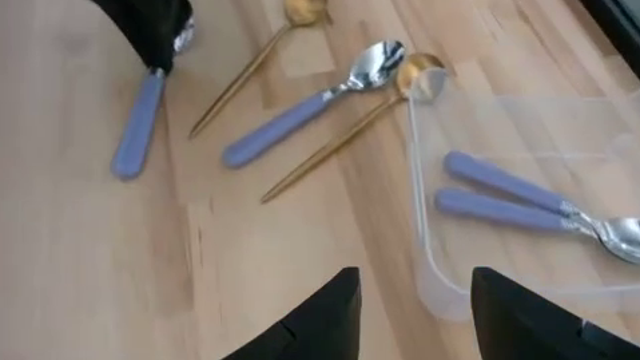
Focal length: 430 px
Robot, how far forward along the tool axis is the lilac-blue handle located at 457,201 from your fingertips?
18.3 centimeters
What is the forward (approach-axis) distance from the jaw tips to the gold spoon located at 421,60?
26.2 centimeters
From the hand camera, give the gold spoon located at 421,60's vertical offset from the gripper centerline.
4.5 centimeters up
Please check if the fingers are aligned to the lilac-blue handle located at 457,201 within 2.9 centimeters. (Y/N)
N
